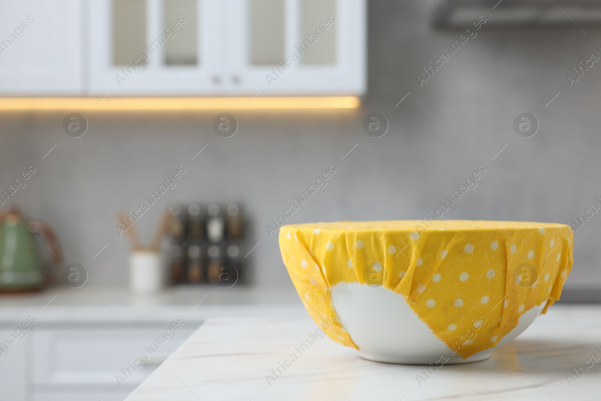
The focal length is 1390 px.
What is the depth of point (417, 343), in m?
1.883
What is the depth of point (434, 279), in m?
1.791
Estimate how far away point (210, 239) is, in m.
3.829
